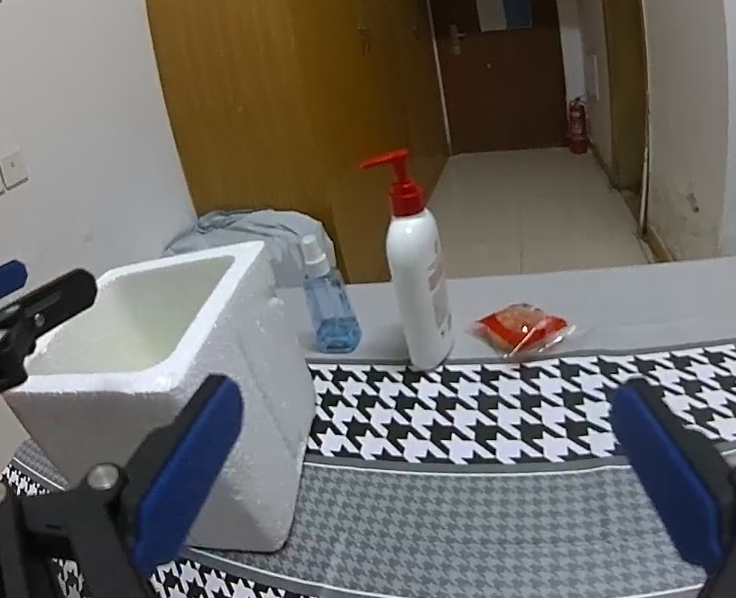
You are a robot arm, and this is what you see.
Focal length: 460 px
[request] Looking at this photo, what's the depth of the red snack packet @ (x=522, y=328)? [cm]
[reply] Its depth is about 40.6 cm.
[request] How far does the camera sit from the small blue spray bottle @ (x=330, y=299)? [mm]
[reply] 454 mm from the camera.
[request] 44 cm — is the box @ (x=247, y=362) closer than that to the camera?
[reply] yes
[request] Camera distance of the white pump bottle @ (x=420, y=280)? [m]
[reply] Roughly 0.375 m from the viewpoint.
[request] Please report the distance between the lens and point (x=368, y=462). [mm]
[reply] The depth is 346 mm.
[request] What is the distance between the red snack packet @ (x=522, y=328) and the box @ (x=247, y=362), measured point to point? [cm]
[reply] Straight line: 25.0 cm.
